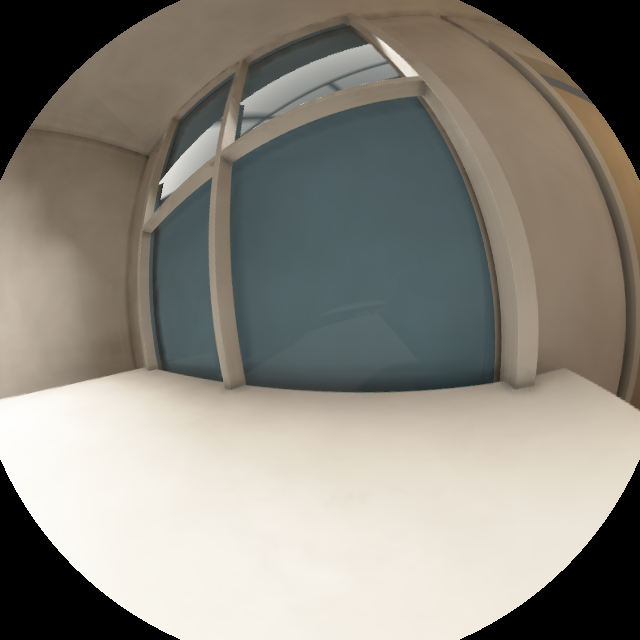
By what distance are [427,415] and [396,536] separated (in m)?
0.211

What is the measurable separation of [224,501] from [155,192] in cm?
143.0

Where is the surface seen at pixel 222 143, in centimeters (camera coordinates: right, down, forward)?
(-33.7, -61.0, 48.9)

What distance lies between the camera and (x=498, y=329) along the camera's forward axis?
1.100 feet

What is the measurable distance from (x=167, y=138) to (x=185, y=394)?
1.603 m

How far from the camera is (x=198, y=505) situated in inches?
5.02

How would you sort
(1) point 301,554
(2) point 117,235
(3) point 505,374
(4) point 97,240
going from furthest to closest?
(2) point 117,235 → (4) point 97,240 → (3) point 505,374 → (1) point 301,554

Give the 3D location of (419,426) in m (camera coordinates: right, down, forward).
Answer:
(0.141, 0.151, 0.249)

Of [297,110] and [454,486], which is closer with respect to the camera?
[454,486]

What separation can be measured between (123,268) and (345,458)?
1.858 meters

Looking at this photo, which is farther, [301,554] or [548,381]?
[548,381]

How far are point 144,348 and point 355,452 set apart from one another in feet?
3.564

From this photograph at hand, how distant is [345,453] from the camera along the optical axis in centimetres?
22.4

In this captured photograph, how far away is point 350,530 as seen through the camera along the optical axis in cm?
10.8

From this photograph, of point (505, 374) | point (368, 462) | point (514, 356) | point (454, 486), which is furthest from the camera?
point (505, 374)

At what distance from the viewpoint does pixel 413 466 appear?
0.173 m

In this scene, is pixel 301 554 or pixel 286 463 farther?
pixel 286 463

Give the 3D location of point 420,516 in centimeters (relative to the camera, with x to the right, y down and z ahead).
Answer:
(8.3, 16.3, 10.5)

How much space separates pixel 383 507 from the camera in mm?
127

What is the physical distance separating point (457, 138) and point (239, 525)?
27.81 inches

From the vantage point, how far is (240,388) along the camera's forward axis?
0.524 meters

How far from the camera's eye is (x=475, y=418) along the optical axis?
0.221 m

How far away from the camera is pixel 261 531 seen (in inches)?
4.27
